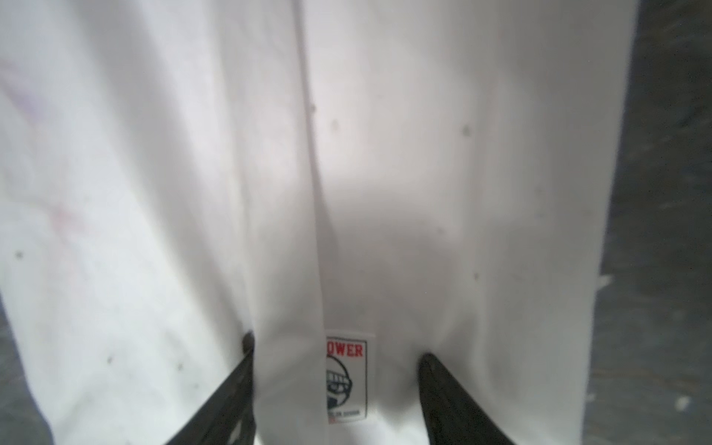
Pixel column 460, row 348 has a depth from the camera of 4 inches.
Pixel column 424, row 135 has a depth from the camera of 3 inches.
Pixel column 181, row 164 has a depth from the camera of 3 inches.
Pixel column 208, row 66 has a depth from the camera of 3 inches.
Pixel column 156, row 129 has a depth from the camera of 3 inches.
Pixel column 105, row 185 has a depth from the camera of 3 inches.
